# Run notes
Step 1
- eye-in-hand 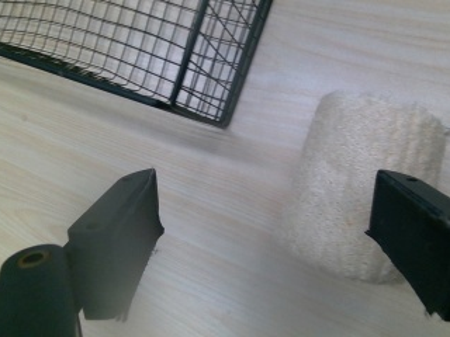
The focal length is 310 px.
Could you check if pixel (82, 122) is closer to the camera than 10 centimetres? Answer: no
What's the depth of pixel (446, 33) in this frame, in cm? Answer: 16 centimetres
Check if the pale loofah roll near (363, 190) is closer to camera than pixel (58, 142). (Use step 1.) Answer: yes
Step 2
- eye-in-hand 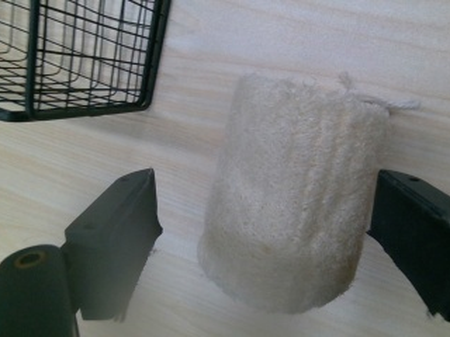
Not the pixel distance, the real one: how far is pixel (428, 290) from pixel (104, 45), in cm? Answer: 18 centimetres
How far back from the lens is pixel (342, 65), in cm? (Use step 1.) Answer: 18 centimetres
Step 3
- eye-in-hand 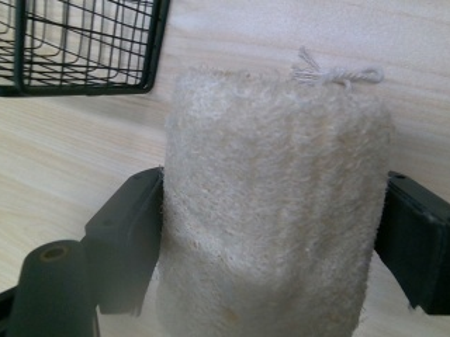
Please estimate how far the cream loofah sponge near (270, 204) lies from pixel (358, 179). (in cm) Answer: 2 centimetres
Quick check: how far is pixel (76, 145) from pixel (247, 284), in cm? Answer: 16 centimetres
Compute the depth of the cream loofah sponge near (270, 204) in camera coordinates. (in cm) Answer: 7 centimetres
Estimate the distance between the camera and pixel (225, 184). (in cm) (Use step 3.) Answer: 7 centimetres
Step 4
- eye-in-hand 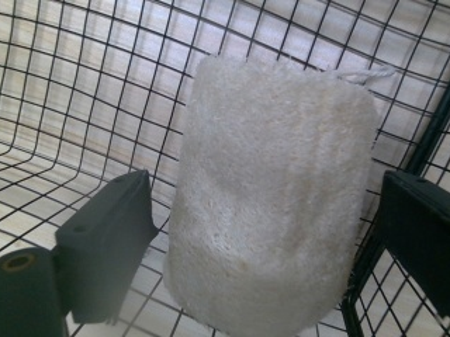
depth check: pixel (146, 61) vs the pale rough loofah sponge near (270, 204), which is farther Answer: pixel (146, 61)
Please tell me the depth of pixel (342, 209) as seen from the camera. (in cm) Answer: 9 centimetres
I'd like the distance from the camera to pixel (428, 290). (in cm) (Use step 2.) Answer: 7 centimetres
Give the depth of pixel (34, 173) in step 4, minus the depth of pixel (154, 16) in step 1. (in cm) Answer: -6 centimetres
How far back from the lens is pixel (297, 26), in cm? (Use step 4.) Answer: 13 centimetres
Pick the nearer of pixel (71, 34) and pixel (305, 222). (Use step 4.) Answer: pixel (305, 222)
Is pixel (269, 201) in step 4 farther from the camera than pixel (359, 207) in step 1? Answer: no
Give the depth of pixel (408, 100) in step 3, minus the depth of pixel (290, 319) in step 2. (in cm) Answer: -5 centimetres
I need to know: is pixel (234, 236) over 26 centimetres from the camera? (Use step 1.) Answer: no
